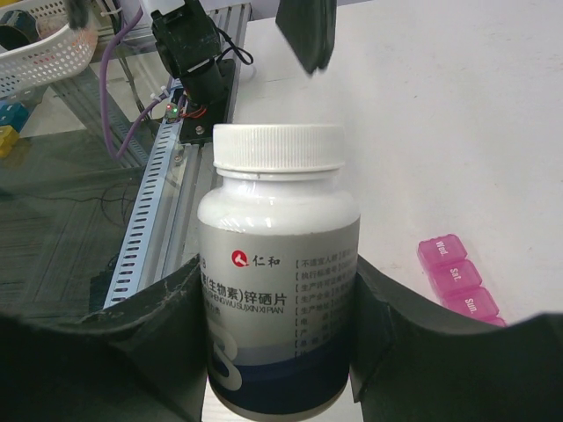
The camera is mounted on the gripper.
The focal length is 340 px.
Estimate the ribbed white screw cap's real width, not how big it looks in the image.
around 0.5 inches

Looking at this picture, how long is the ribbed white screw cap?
around 1.4 inches

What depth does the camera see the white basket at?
around 25.9 inches

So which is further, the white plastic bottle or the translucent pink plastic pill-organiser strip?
the translucent pink plastic pill-organiser strip

